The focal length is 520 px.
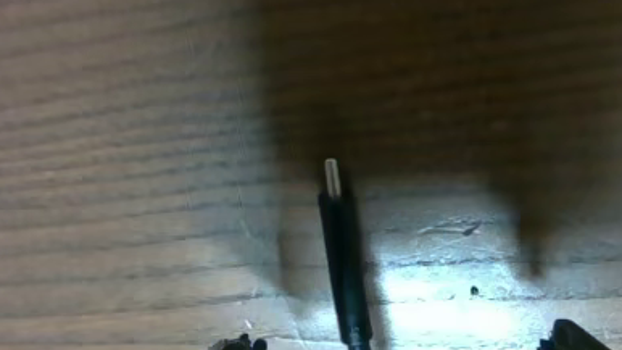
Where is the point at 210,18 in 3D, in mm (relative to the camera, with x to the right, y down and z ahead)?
(-18, -28, 99)

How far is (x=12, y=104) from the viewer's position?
4.47 inches

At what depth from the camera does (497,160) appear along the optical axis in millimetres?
96

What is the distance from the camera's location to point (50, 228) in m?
0.122

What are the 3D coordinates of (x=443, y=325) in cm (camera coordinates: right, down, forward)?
(2.9, 3.3, 11.0)

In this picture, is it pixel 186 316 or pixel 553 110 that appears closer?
pixel 553 110

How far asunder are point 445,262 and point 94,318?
0.271 feet

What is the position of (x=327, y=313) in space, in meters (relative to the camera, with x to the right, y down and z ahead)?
(0.004, 0.031, 0.115)

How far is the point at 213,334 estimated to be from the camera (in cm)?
12.4

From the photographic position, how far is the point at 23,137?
0.380ft

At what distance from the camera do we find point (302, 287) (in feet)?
0.376

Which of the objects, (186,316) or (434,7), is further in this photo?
(186,316)

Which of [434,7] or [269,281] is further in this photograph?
[269,281]

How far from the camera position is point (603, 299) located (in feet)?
0.330

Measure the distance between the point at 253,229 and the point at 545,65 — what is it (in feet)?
0.216

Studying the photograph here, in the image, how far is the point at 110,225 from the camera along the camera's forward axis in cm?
11.9

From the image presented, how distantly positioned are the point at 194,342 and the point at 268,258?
3.0 cm

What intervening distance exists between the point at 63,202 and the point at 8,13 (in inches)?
1.50

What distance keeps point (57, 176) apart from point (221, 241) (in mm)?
36

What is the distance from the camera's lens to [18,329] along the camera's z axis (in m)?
0.134
